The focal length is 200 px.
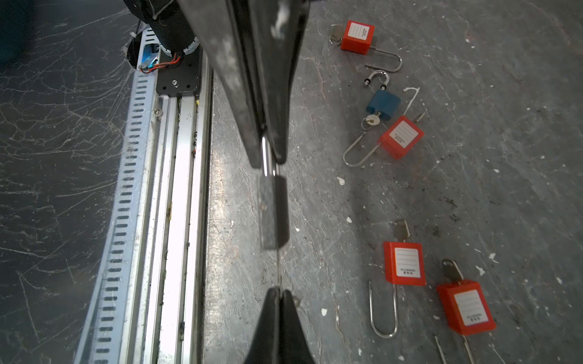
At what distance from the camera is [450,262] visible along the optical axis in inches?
9.94

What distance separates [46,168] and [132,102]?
160 mm

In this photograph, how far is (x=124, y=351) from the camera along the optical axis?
0.826ft

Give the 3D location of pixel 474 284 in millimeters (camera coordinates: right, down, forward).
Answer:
(225, 110, 235)

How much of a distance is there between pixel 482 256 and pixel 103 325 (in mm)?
489

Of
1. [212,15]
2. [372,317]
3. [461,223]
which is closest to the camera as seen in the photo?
[212,15]

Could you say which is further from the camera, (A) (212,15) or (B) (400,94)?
(B) (400,94)

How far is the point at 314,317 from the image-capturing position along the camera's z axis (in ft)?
0.827

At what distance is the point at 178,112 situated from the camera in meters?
0.340

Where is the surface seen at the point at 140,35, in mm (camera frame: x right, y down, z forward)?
(-256, -255, 380)

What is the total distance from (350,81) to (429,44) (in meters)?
0.151

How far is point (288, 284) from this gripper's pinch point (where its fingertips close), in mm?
184

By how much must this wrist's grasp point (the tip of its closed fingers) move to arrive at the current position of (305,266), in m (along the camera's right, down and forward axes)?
(0.036, 0.053, 0.173)

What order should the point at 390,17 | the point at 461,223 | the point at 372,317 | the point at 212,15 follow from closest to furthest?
1. the point at 212,15
2. the point at 372,317
3. the point at 461,223
4. the point at 390,17

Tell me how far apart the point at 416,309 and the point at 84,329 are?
0.415 meters

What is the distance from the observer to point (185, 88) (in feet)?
1.109

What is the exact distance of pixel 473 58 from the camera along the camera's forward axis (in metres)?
0.335

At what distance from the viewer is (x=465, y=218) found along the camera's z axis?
0.273 meters

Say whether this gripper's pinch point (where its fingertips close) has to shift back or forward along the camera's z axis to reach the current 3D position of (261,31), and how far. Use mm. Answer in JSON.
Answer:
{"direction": "back", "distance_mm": 28}

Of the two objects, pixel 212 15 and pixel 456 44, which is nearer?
pixel 212 15

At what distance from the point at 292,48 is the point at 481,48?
457mm

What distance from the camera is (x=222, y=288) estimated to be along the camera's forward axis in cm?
26.7

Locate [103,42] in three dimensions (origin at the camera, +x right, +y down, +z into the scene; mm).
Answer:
(-324, -243, 380)

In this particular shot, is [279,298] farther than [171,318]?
No

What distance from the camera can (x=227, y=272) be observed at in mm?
271

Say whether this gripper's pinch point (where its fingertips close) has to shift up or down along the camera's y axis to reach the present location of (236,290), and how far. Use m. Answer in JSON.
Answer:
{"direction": "down", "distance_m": 0.081}

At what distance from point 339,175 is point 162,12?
0.333 m
